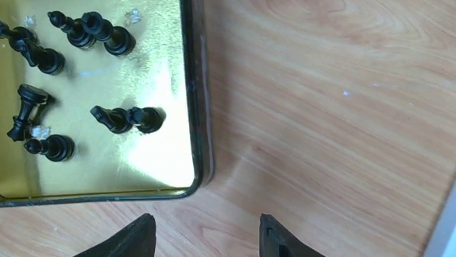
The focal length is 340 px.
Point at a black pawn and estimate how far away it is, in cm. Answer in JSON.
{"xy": [118, 40], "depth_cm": 22.8}
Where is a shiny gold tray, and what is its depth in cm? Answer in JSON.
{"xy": [133, 165], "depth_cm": 24.4}
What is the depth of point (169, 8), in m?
0.232
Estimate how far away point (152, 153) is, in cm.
24.1
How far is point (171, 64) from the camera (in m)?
0.235
